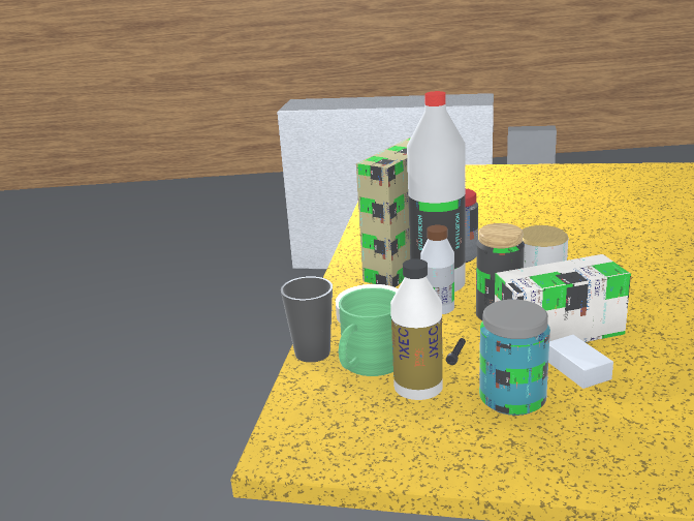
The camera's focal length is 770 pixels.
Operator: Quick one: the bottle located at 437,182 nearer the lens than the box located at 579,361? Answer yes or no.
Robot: No
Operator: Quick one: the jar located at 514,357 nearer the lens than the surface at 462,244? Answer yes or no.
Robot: Yes
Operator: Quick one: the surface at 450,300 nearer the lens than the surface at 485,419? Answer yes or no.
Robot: No
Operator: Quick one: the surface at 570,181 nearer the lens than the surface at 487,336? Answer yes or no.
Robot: No
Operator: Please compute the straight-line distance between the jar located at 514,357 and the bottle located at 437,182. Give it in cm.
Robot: 35.1 cm
